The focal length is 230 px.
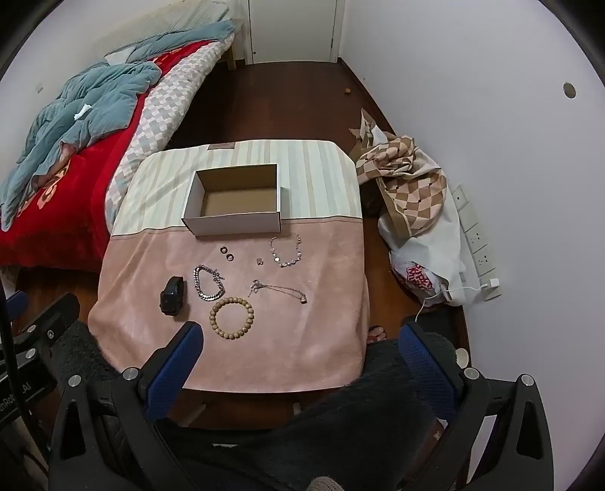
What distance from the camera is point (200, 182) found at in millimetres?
451

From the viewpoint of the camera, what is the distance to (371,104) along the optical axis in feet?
4.563

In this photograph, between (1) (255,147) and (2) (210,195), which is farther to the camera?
(1) (255,147)

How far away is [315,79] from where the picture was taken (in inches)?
62.74

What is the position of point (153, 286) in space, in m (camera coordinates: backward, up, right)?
(-0.395, -0.061, -0.295)

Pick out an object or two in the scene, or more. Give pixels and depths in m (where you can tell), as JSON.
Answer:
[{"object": "cloth-covered table", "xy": [303, 340], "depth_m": 0.375}, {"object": "small earring", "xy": [259, 261], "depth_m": 0.425}, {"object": "open cardboard box", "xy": [189, 221], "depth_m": 0.392}, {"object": "thin necklace", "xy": [280, 290]}, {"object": "wooden bead bracelet", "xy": [231, 317]}, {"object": "silver chain bracelet", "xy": [209, 281]}]

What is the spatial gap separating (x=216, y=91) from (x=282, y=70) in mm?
672

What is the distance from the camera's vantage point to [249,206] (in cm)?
47.6

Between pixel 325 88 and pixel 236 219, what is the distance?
1722 mm

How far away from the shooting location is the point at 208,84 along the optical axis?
154.8cm

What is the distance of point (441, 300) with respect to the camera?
74.1 centimetres

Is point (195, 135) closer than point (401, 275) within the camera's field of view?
No

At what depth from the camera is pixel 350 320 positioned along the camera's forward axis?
39.0 centimetres

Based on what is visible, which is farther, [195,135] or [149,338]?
[195,135]

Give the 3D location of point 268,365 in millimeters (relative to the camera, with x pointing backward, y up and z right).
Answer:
(-355, -181, -54)

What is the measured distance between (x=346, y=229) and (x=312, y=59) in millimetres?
2386

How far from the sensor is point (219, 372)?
13.53 inches

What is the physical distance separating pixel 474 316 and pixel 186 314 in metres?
0.935
